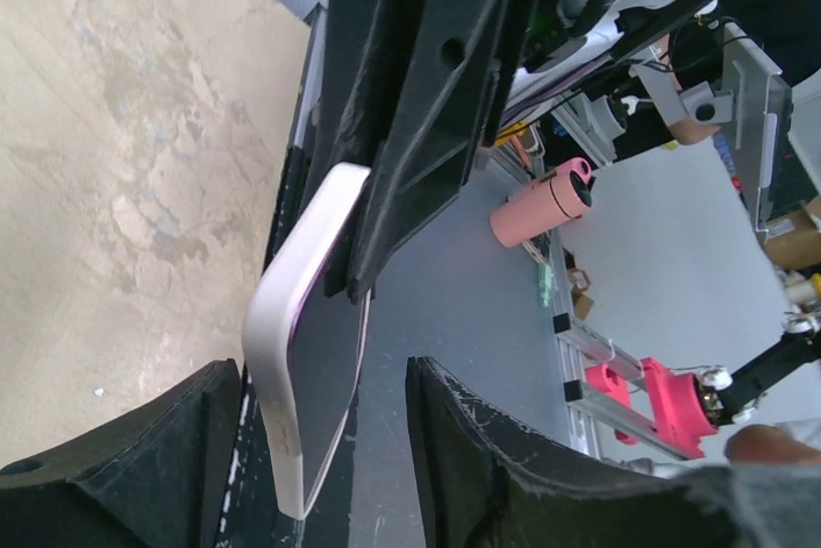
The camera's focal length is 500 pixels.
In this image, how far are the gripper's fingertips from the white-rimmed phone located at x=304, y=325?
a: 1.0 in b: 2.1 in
a: 1.0 in
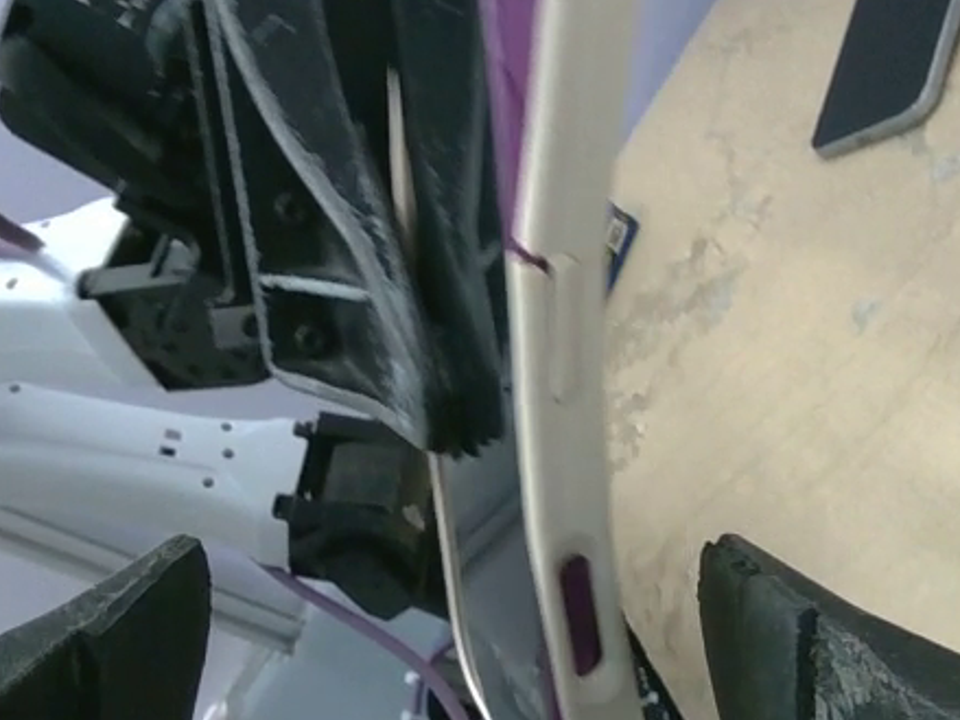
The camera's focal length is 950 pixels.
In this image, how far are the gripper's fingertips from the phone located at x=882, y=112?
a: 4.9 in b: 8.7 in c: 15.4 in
c: 15.4 in
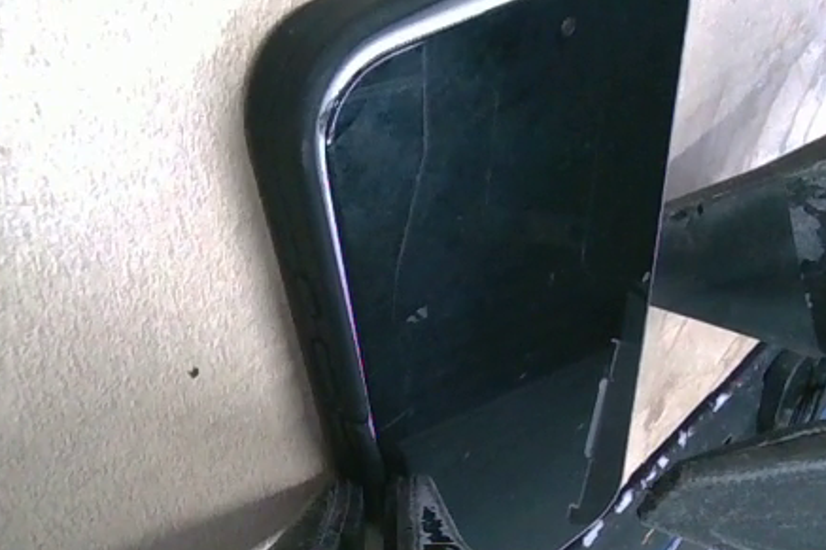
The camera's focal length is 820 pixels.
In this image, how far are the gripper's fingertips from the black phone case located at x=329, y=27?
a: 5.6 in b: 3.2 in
b: 3.2 in
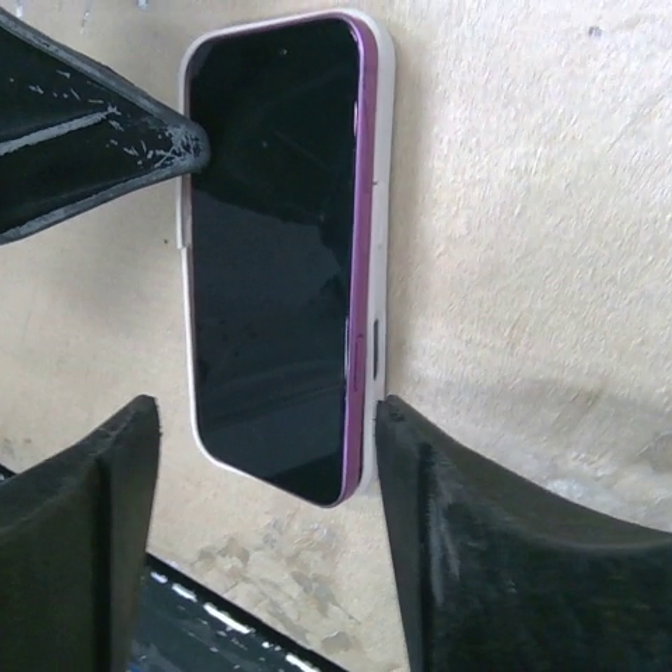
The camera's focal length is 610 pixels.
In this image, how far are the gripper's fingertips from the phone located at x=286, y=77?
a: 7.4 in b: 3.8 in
b: 3.8 in
